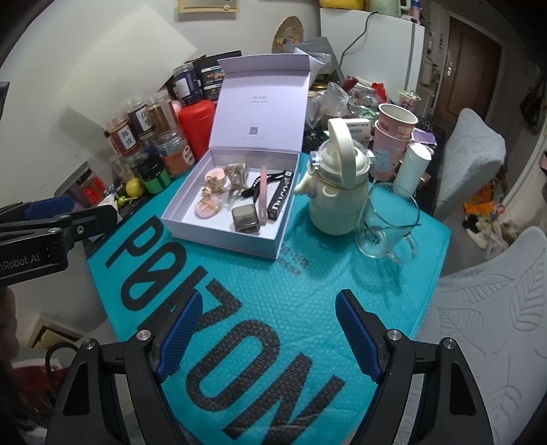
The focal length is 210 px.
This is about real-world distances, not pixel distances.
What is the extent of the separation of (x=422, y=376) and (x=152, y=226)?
636 millimetres

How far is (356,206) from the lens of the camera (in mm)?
297

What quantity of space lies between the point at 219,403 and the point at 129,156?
1.884 ft

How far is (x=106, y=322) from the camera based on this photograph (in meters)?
0.570

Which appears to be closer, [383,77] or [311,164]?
[311,164]

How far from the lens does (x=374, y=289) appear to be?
0.308m

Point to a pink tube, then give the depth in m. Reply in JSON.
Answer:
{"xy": [262, 195], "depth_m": 0.404}

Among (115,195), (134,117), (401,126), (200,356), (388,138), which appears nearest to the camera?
(200,356)

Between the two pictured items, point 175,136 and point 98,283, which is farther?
point 175,136

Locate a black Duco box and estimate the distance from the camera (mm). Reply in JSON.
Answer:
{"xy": [280, 195], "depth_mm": 399}

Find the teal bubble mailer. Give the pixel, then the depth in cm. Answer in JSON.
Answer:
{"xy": [273, 294], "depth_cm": 32.4}

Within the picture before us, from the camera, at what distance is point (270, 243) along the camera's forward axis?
32.4cm

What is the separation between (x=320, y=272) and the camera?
33.7cm

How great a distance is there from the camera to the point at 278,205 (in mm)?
388

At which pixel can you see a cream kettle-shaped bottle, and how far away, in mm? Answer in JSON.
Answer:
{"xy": [338, 191], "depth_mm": 279}

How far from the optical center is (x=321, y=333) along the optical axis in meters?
0.280

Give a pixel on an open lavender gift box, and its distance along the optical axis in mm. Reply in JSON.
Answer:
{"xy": [218, 236], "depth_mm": 346}

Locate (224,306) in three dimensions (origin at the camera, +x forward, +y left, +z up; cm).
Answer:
(31.8, 7.3, -11.6)

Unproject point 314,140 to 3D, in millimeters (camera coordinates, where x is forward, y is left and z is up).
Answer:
(555, -129, 267)

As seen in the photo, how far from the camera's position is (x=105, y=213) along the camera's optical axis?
0.112 meters

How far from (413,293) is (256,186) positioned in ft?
1.216

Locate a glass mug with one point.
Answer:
(388, 223)

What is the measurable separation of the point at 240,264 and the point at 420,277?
1.076 feet
